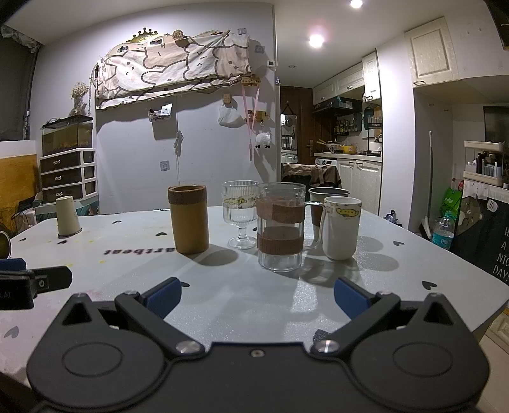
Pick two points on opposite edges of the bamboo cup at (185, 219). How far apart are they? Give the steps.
Real span ≈ 6.6 cm
Endpoints: (171, 221), (207, 218)
Span in pixels = √((207 − 171)² + (221 − 218)²) = 36 px
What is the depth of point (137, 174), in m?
1.211
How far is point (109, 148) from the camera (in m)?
1.134
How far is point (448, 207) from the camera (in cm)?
137.1
